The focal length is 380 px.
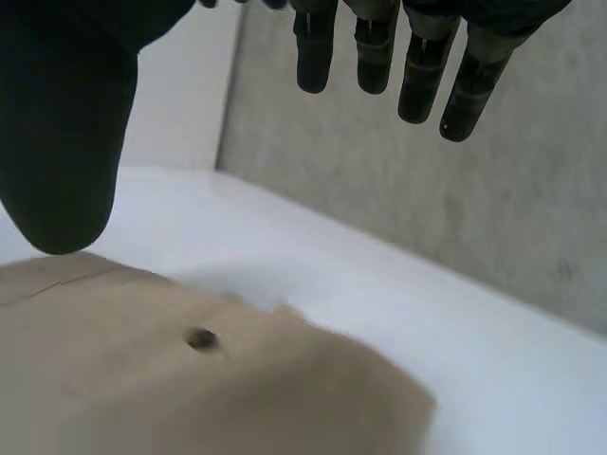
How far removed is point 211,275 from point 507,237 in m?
0.455

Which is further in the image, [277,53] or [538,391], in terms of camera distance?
[277,53]

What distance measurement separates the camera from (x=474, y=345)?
1.502ft

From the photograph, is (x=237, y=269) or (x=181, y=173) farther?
(x=181, y=173)

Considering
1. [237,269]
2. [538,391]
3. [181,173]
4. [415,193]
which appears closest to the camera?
[538,391]

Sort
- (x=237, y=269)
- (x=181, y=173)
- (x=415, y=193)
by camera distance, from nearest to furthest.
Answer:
(x=237, y=269), (x=415, y=193), (x=181, y=173)

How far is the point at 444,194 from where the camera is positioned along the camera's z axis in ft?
2.096

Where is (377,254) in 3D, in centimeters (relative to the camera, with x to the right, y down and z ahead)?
(13.1, 5.2, 64.1)

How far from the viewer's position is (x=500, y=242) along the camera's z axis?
0.592 m

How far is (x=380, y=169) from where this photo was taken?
2.316 feet

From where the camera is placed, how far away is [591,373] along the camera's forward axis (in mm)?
453

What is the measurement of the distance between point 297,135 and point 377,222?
26.5 centimetres

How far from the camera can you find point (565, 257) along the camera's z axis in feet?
1.776

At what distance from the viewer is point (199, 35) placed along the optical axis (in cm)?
82.5

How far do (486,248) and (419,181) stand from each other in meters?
0.158

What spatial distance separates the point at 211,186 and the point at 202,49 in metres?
0.315

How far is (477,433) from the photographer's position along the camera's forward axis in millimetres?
347

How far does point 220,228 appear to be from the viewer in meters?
0.602

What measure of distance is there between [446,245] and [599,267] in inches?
8.32

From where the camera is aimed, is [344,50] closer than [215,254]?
No

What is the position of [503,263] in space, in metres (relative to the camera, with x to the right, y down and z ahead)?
(0.324, 0.063, 0.593)

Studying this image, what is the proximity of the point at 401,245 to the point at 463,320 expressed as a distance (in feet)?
0.702

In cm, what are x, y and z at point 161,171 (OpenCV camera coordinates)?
(-31.1, -12.0, 83.8)
